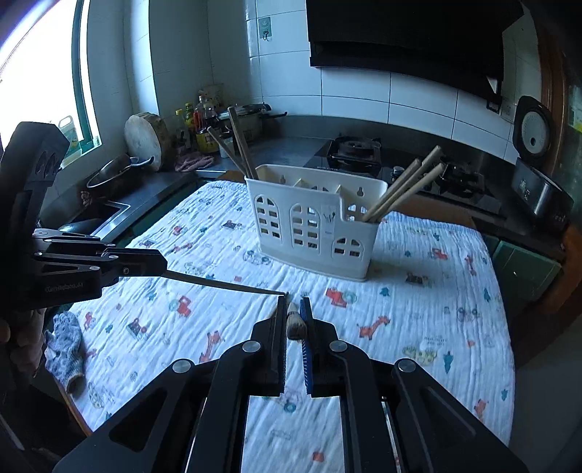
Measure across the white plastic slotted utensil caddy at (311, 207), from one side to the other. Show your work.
Physical size ≈ 15.4 cm
Edge pixels: (300, 267), (319, 169)
Size in pixels = sqrt((319 - 300)^2 + (267 - 169)^2) = 100 px
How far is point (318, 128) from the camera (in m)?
0.998
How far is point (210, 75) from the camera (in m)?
0.965
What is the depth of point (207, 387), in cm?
6.4
